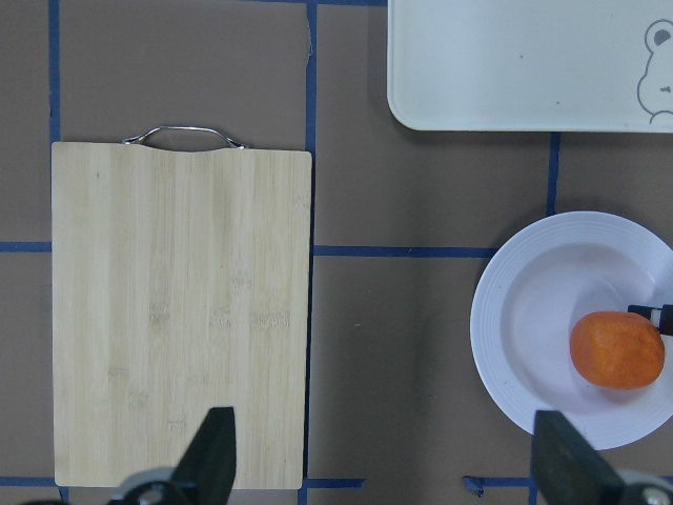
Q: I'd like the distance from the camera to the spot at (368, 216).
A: approx. 48.0 cm
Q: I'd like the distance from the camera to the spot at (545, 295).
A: approx. 48.4 cm
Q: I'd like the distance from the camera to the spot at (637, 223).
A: approx. 49.5 cm
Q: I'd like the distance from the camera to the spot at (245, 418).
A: approx. 48.0 cm
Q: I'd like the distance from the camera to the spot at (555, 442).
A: approx. 13.1 cm
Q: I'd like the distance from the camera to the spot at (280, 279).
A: approx. 47.1 cm
